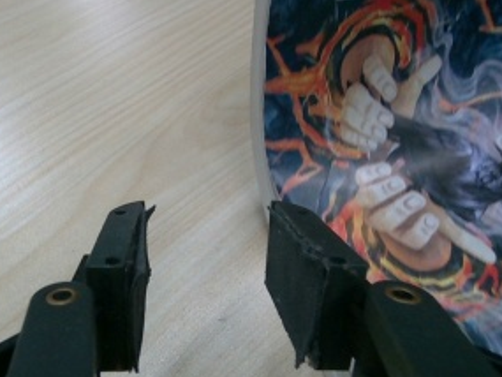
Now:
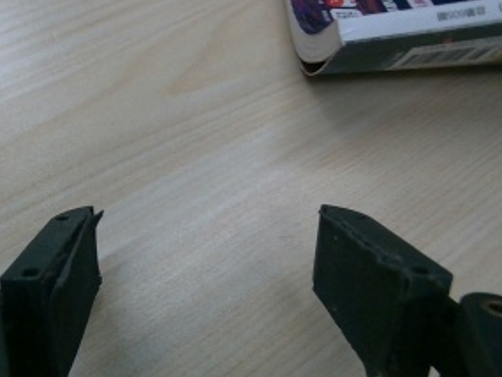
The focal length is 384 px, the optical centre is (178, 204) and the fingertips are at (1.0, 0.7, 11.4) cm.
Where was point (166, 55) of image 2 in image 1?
[110, 182]
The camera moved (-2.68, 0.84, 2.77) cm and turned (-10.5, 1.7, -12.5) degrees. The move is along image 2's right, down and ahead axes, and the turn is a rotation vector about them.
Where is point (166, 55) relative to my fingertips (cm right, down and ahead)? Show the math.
Match in image 1: (110, 182)
Lens distortion: small
Corrected for the turn = (110, 182) rotated by (10.5, -1.7, 12.5) degrees = (110, 94)
Parallax in x = 110 - 166 = -56 px
Pixels from centre = 110 - 178 = -68 px
Depth = (focal length * move right - pixels from centre * move ahead) / parallax = (384 * (-2.68) - (-68) * 2.77) / (-56) = (-1029.12 - (-188.36)) / (-56) = -840.76 / (-56) = 15.0 cm
Right of the camera = (x - centre x) * depth / focal length = (166 - 178) * 15.0 / 384 = -0.5 cm
Down from the camera = (y - centre y) * depth / focal length = (55 - 204) * 15.0 / 384 = -5.8 cm
Offset = (right, down, depth) - fingertips = (-0.5, -5.8, 15.0) - (1.0, 0.7, 11.4) = (-1.5, -6.5, 3.6) cm
Would the fingertips close on that exact spot? no
